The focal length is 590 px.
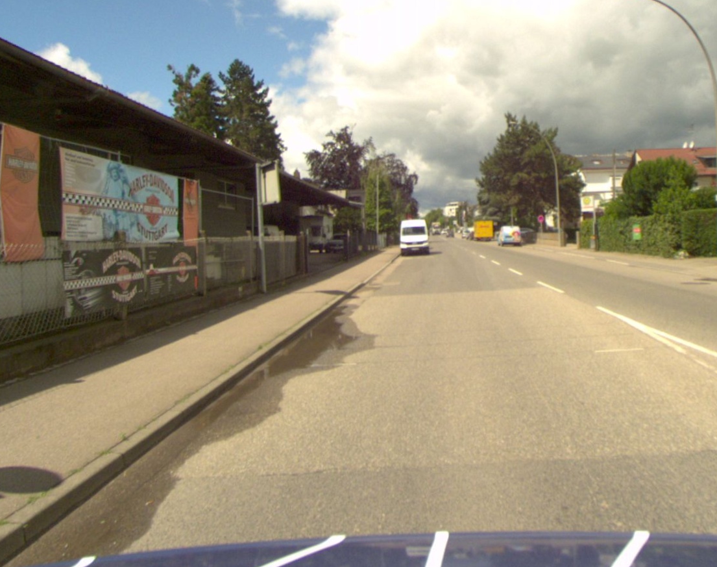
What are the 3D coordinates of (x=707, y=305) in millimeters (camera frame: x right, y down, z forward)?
(7060, 464, 11052)

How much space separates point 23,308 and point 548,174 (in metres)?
49.4

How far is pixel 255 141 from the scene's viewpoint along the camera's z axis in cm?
7230

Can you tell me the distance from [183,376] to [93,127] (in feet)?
36.7

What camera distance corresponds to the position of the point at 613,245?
31.7 meters

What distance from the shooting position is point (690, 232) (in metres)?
23.0

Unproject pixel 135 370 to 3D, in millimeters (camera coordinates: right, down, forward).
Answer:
(-2626, 1026, 7791)

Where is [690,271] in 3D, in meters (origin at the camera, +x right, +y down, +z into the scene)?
(11.44, -0.36, 18.81)

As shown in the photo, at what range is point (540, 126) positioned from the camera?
53.0 metres

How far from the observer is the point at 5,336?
848 cm

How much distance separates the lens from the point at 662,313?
1022 cm

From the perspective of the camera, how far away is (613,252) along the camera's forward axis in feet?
103

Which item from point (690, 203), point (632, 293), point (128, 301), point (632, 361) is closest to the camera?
point (632, 361)

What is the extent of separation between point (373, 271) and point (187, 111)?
49312 mm

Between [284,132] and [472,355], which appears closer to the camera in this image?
[472,355]

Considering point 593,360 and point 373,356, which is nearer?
point 593,360

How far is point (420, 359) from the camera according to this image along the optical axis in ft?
26.0

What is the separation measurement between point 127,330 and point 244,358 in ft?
6.47

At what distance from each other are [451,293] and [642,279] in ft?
20.4

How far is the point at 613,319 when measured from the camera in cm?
983

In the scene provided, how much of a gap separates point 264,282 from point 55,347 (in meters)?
7.00

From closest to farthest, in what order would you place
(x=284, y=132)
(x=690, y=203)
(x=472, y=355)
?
(x=472, y=355) → (x=690, y=203) → (x=284, y=132)
